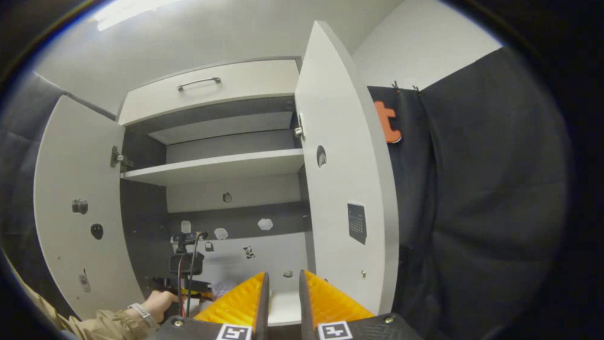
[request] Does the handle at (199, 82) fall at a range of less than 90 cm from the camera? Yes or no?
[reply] Yes.
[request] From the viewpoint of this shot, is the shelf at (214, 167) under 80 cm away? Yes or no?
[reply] Yes.
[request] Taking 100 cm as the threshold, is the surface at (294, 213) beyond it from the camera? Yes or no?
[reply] No.
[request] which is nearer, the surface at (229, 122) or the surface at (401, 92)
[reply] surface at (229, 122)
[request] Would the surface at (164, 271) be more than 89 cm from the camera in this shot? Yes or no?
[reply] No.
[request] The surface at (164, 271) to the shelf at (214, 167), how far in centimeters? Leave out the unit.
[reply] 44.4
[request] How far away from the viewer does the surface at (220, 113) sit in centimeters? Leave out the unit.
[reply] 47.2
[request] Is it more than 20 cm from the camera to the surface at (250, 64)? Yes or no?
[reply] Yes.
